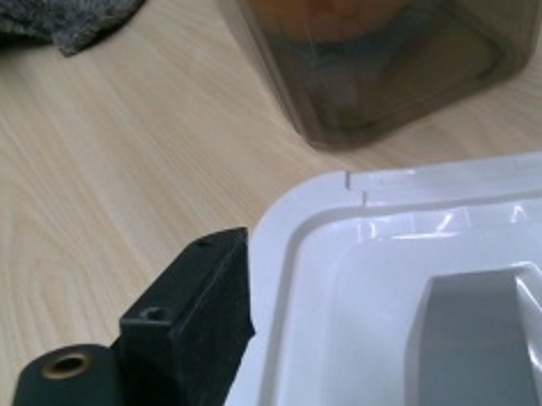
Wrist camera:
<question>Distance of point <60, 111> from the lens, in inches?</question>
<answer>13.3 in</answer>
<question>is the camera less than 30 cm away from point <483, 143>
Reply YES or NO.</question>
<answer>YES</answer>
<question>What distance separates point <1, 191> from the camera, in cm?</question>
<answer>29.5 cm</answer>
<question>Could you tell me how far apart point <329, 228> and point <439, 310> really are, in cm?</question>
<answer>6.6 cm</answer>
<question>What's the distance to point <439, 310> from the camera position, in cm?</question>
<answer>14.0 cm</answer>
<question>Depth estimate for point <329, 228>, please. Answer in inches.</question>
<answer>7.7 in</answer>
